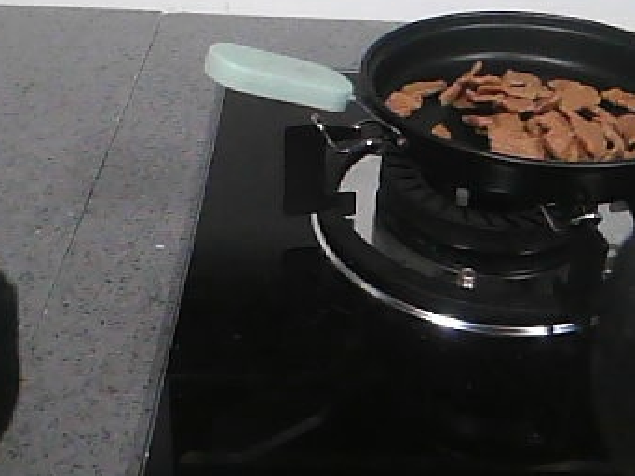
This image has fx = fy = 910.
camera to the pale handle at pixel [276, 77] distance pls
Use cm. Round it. 36 cm
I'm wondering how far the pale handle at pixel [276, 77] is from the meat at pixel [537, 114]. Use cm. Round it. 13 cm
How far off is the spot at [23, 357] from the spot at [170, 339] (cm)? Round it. 6 cm
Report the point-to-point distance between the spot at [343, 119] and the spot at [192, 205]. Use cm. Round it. 10 cm
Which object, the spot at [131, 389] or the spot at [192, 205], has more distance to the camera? the spot at [192, 205]
